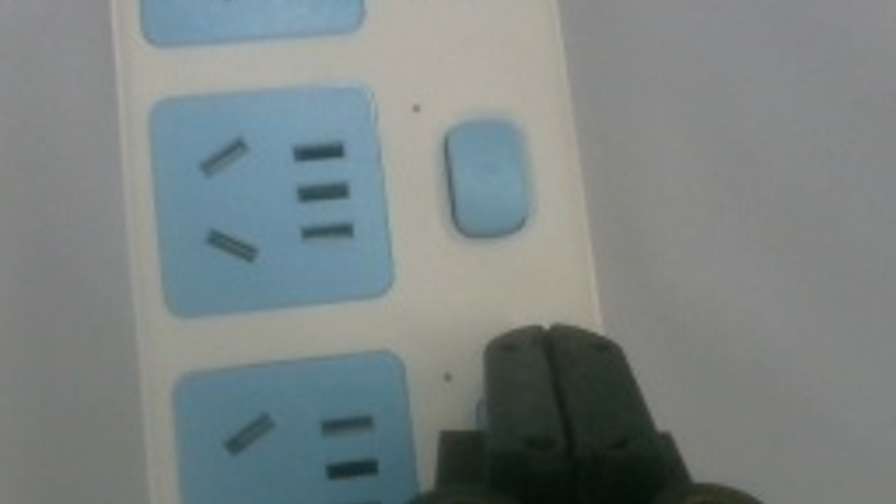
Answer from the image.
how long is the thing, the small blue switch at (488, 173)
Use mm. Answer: 18 millimeters
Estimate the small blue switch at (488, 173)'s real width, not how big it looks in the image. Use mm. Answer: 12 millimeters
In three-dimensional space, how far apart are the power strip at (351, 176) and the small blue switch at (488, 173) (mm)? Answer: 21 millimeters
